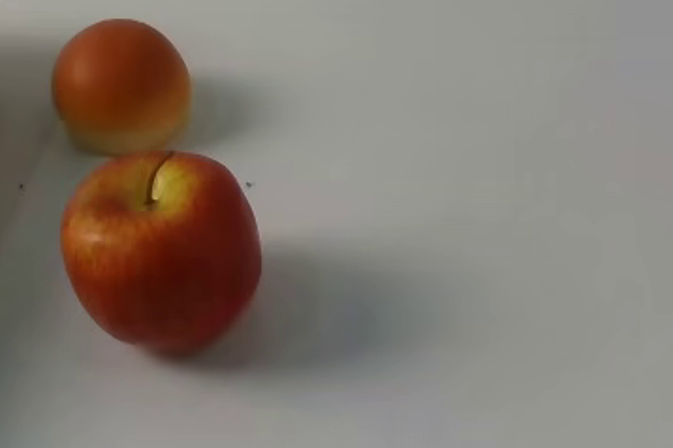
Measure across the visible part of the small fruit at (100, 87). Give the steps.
Actual size: about 6.6 cm
Endpoints: (51, 87), (190, 87)
Apparent size = 190 - 51 = 139 px
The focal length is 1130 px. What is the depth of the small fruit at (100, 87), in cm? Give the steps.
Depth = focal length * actual size / apparent size = 1130 * 6.6 / 139 = 53.7 cm
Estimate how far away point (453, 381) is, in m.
0.453
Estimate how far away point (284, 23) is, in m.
0.632
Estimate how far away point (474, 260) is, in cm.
49.8
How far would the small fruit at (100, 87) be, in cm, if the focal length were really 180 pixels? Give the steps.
Depth = focal length * actual size / apparent size = 180 * 6.6 / 139 = 8.5 cm
